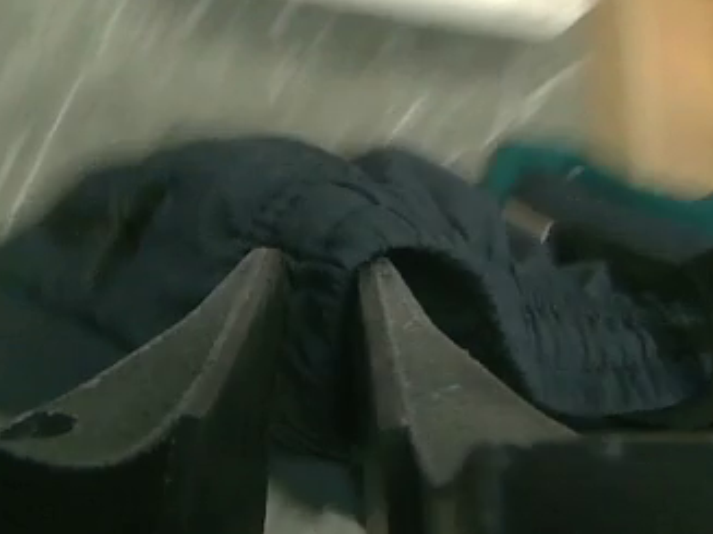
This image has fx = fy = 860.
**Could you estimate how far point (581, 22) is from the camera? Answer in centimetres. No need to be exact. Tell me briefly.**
The camera is 71 centimeters from point (581, 22).

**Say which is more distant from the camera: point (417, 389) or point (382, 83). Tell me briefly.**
Point (382, 83).

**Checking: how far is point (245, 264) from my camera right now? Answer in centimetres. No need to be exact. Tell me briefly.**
Point (245, 264) sits about 13 centimeters away.

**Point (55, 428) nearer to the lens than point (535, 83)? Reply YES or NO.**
YES

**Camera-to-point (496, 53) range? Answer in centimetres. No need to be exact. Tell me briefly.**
Looks like 67 centimeters.

